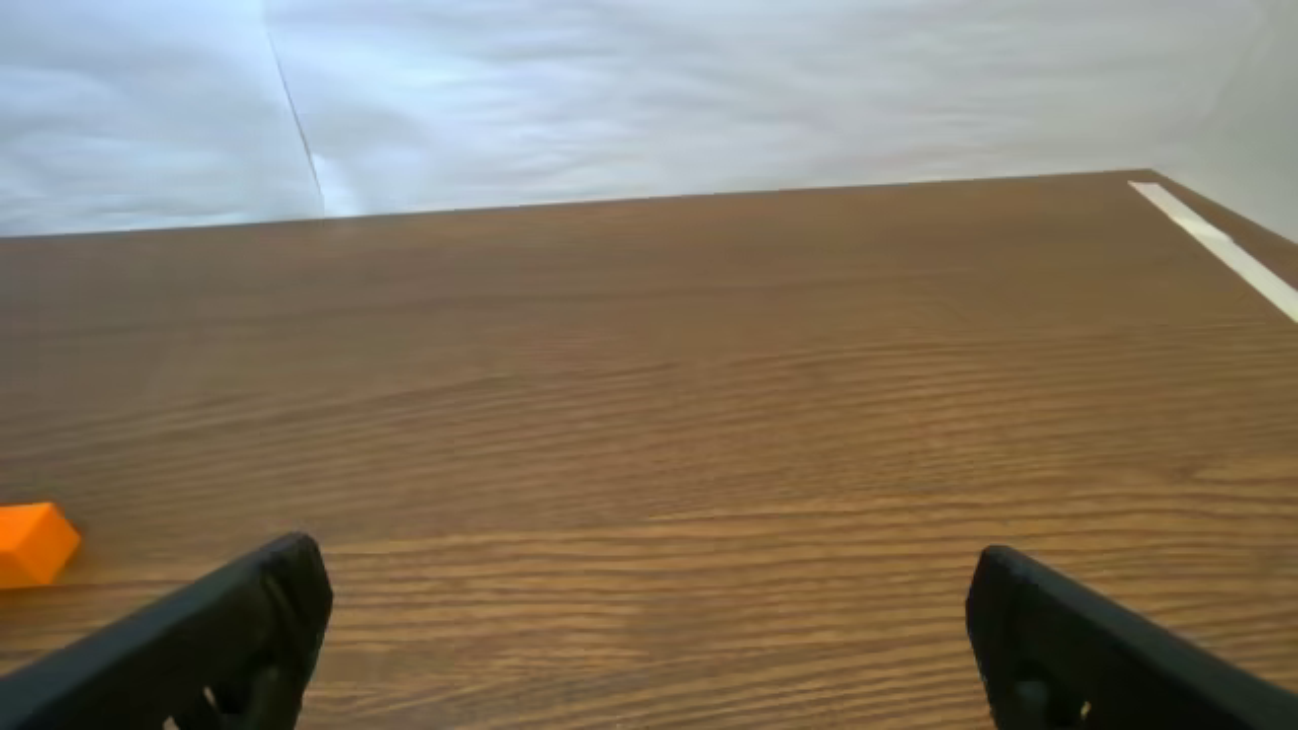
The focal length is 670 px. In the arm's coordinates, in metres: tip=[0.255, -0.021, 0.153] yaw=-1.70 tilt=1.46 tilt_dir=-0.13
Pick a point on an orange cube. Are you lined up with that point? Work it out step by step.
Orange cube: pixel (31, 546)
Going straight down, the gripper lands: below the image
Offset right in the image ≈ -0.277 m
Offset up in the image ≈ 0.125 m
Image right, in the arm's axes = (cos(yaw), sin(yaw)) = (cos(-1.70), sin(-1.70)) = (-0.129, -0.992)
Image up, in the arm's axes = (-sin(yaw), cos(yaw)) = (0.992, -0.129)
Move = offset right × image right + offset up × image up = -0.277 × (-0.129, -0.992) + 0.125 × (0.992, -0.129) = (0.160, 0.259) m
Target = tip + move = (0.255, -0.021) + (0.160, 0.259) = (0.415, 0.238) m
Distance to move = √(0.160² + 0.259²) = 0.304 m
Lined up (within 0.02 m)? 0.304 ≥ 0.02, so no
